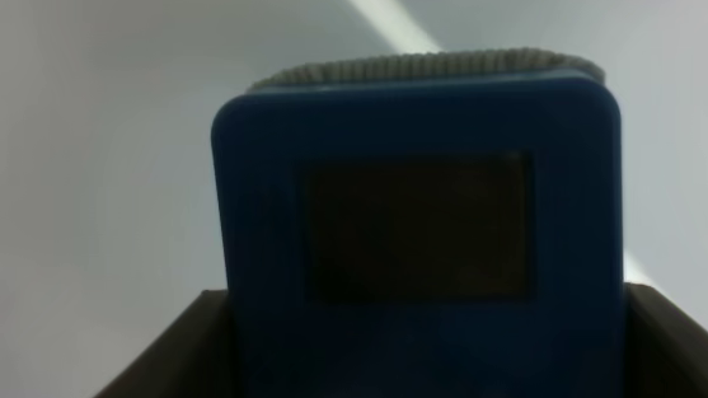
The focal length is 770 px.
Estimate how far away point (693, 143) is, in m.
0.204
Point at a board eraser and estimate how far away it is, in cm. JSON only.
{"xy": [420, 242], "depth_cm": 10.1}
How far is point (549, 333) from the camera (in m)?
0.102
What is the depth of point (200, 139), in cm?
19.9
